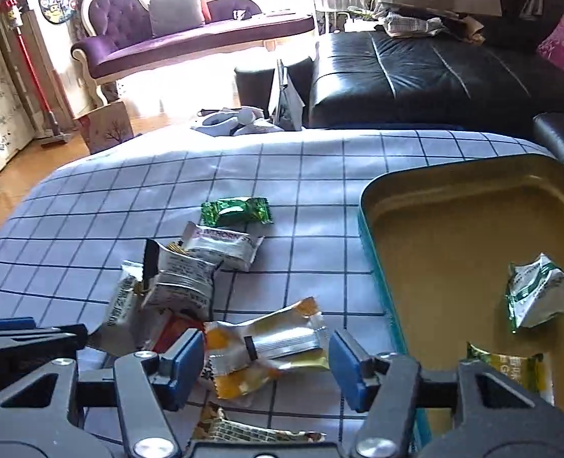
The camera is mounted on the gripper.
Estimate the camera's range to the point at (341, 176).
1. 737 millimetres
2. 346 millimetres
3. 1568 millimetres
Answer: 2
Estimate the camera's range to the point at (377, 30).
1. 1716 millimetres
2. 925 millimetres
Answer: 1
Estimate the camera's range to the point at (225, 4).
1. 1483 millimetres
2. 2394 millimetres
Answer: 2
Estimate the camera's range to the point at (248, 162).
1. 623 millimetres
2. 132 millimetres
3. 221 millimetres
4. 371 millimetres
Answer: 4
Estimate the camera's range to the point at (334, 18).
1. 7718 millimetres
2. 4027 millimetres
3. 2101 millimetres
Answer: 3
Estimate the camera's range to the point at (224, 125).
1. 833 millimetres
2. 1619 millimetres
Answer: 1
